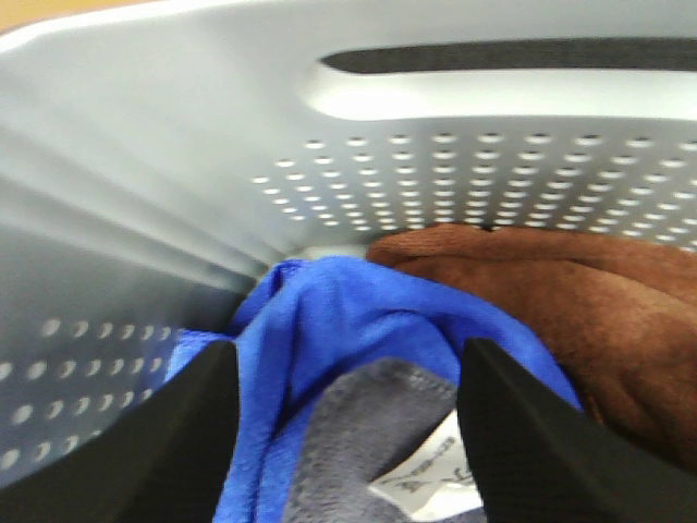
In its own frame, the gripper should go toward the grey towel at (349,441) by 0 cm right and 3 cm down.
In its own frame, the gripper should go toward the grey basket at (164,143) by 4 cm left and 5 cm up.
Along the tool axis, the blue cloth at (328,316) sits beyond the tool tip by 4 cm.
The left-right offset of the brown cloth at (566,306) with respect to the end effector is 7 cm right.
The forward distance from the fingertips along the approach axis to the grey towel at (349,441) is 1 cm.
The axial distance from the jaws to the brown cloth at (566,306) is 6 cm.
In the gripper's forward direction, the gap from the tips to the grey basket at (164,143) measures 2 cm.
